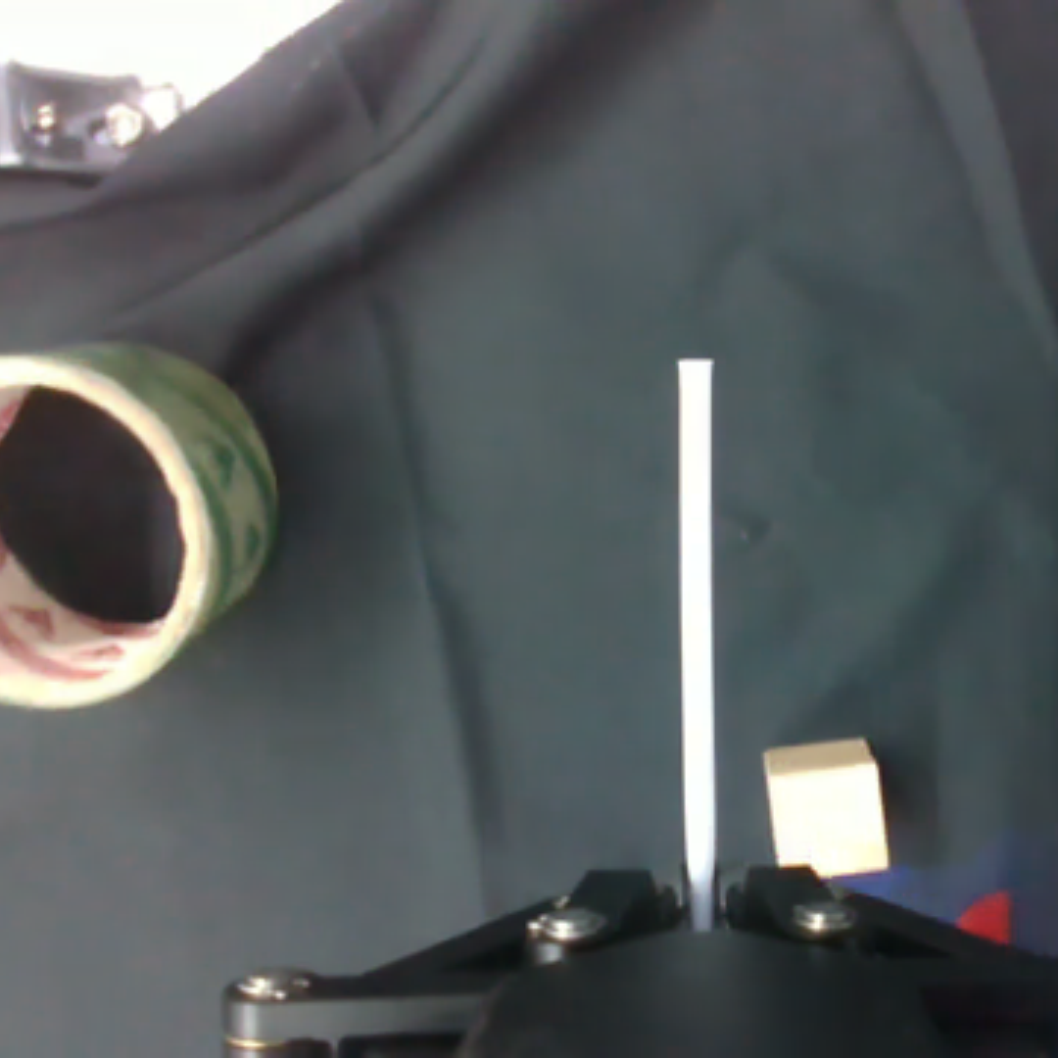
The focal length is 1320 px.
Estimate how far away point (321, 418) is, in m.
0.383
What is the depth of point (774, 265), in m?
0.380
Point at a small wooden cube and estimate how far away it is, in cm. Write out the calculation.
Pixel: (821, 777)
Endpoints: (770, 817), (878, 803)
Size in the image = sqrt((878 - 770)^2 + (817 - 803)^2) = 109 px
Actual size ≈ 3.0 cm
Depth = focal length * actual size / size in the image = 1320 * 3.0 / 109 = 36.3 cm
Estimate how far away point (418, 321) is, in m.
0.380
